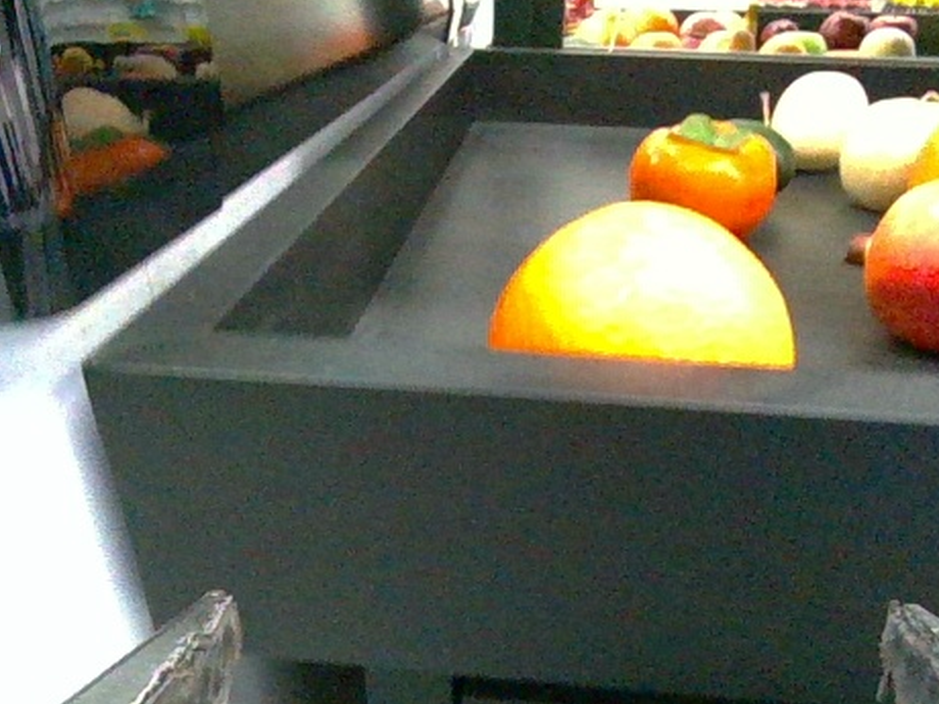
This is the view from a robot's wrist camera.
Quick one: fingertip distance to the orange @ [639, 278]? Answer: approximately 15.2 centimeters
